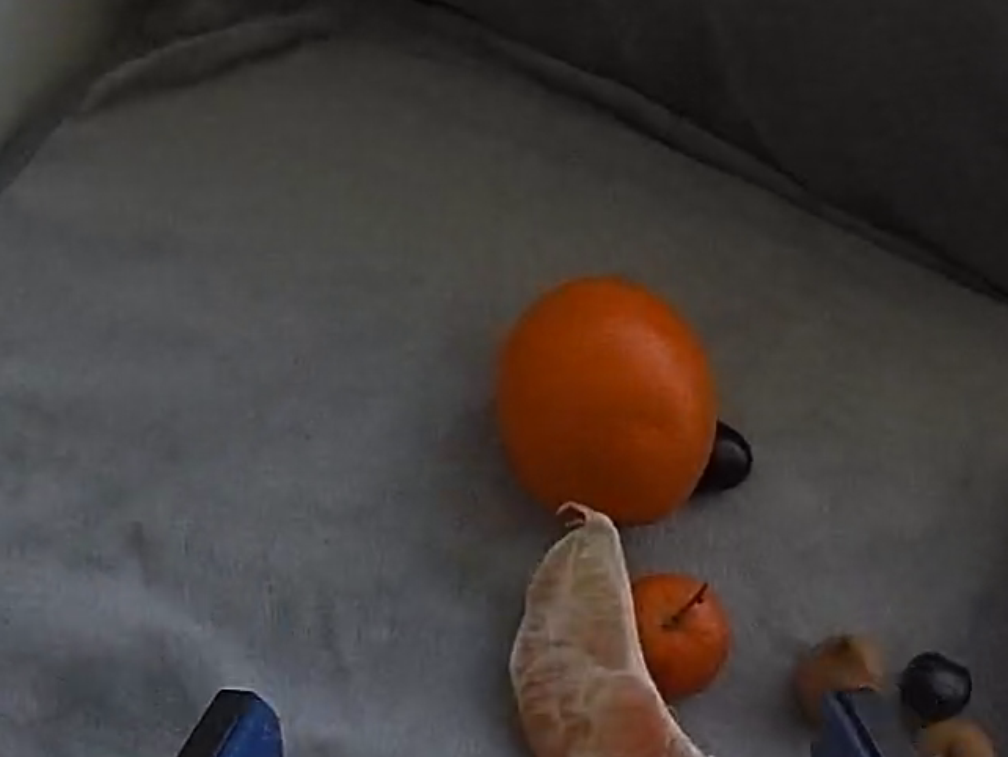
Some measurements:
How wide does the hand have to open to take the big orange at 608,398? Answer in m. Digits only.
Answer:
0.065
